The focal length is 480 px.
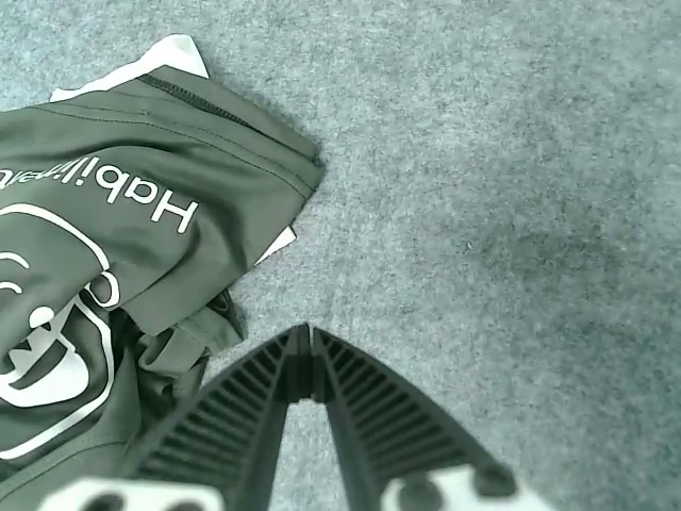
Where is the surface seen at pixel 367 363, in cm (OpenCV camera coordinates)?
(0.7, 2.5, 11.4)

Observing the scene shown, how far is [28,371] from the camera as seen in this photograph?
0.23m

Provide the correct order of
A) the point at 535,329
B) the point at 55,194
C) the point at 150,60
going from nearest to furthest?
the point at 55,194 < the point at 535,329 < the point at 150,60

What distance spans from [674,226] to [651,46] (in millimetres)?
100

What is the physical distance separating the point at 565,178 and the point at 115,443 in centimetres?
26.4

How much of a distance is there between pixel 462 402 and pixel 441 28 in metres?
0.21

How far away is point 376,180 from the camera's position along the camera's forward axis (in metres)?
0.27

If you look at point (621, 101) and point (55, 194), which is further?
point (621, 101)

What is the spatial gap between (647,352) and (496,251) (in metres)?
0.09

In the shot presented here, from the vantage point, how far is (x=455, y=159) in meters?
0.27

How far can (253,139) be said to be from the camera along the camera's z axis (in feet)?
0.85

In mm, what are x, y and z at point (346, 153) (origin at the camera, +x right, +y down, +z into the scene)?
(5, -59, 274)

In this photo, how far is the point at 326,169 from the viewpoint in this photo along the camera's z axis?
0.28 m

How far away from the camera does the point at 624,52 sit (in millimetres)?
262

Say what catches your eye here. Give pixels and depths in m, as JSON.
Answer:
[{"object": "white cloth", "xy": [175, 54], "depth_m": 0.279}, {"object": "crumpled dark green shirt", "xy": [106, 245], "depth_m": 0.225}]

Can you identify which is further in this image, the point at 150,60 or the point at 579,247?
the point at 150,60

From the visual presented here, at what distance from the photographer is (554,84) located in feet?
0.87

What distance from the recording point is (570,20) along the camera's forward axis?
0.880ft
